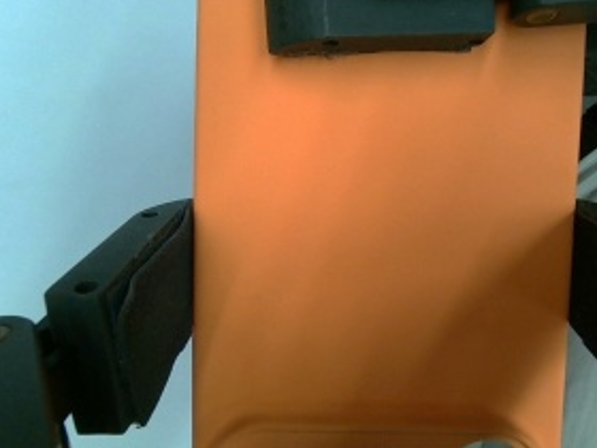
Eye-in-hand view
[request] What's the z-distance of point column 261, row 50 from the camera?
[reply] around 3.3 in
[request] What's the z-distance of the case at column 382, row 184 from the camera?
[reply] around 3.3 in
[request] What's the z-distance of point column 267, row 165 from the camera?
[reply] around 3.3 in
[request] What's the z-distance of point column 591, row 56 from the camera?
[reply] around 3.9 in
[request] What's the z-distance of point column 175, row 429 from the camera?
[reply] around 8.6 in
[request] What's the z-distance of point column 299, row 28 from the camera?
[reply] around 2.9 in
